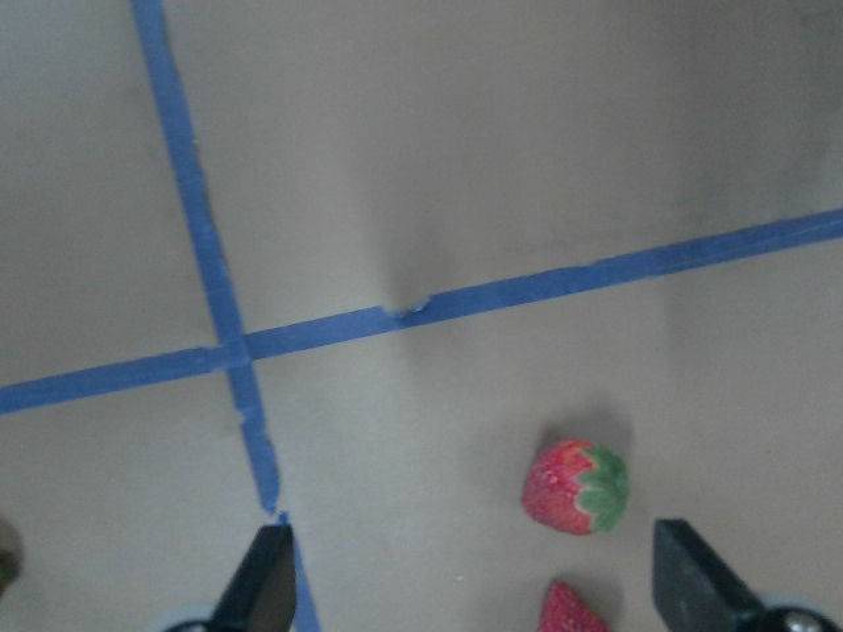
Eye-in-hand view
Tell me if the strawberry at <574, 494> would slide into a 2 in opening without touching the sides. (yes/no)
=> Yes
